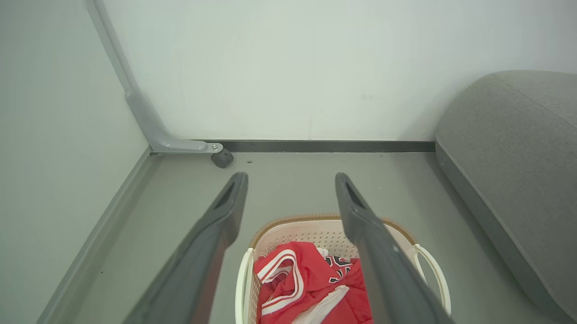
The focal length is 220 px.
What's the camera's distance to the basket located at <315, 218>? Answer in a sentence.
Answer:
Relative to the camera, the basket located at <315, 218> sits at a depth of 39.9cm.
If you stretched a string from the basket located at <315, 218> straight to the red clothing located at <306, 279>, how long would it be? Answer in a sentence.
Answer:
The red clothing located at <306, 279> lies at a distance from the basket located at <315, 218> of about 10.5cm.
I'd like the distance from the camera to the red clothing located at <306, 279>. Answer in a sentence.
Answer:
The range from the camera to the red clothing located at <306, 279> is 35.4cm.
How far back from the lens is the surface at <122, 138>? Tell me briefly.
Answer:
The surface at <122, 138> appears at a camera distance of 52.2cm.
Quick one: depth of the surface at <324, 309>? Answer in a sentence.
Answer:
The z-distance from the camera to the surface at <324, 309> is 37.4cm.
From the camera, how far is the surface at <157, 140>? Answer in a sentence.
Answer:
In this image, the depth of the surface at <157, 140> is roughly 62.0cm.
In terms of distance from the camera, does the surface at <264, 195> exceed the surface at <262, 259>?
Answer:
yep
